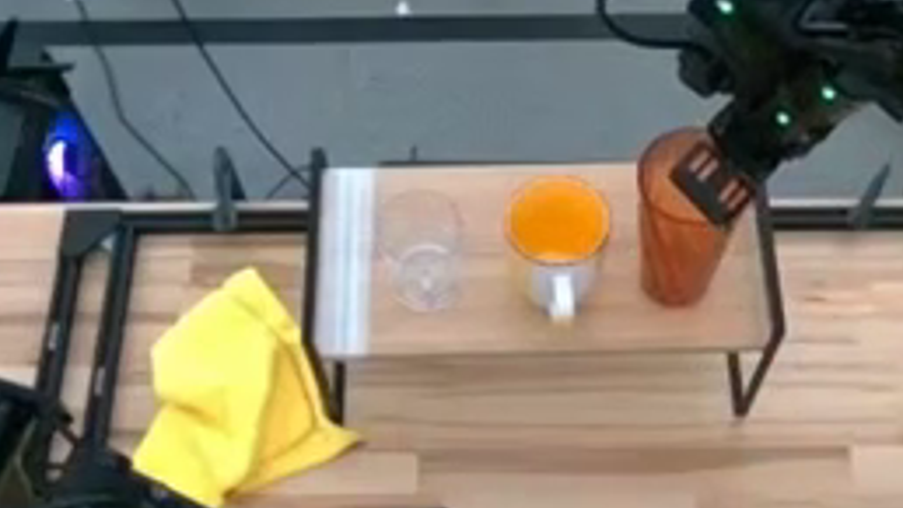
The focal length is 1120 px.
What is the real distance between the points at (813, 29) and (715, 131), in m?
0.166
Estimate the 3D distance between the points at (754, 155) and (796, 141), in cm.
3.6
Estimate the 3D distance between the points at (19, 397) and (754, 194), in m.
0.508
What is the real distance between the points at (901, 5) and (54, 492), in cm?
56.1
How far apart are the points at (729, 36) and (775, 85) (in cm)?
5.4
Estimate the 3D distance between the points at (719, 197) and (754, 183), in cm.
2.9
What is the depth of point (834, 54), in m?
0.651
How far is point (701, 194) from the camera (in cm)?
77.8
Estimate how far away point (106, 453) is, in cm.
67.5
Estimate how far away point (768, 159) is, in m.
0.803
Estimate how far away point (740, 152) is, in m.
0.790
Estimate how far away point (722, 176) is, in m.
0.779
